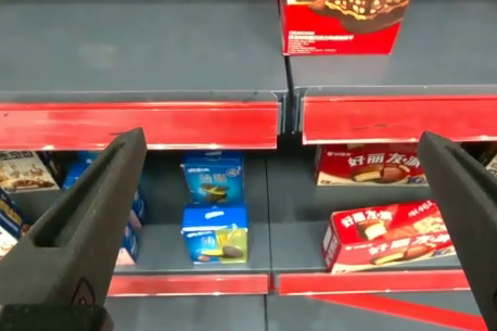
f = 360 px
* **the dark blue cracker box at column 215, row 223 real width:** 10.2 cm
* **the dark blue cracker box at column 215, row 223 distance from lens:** 55.3 cm
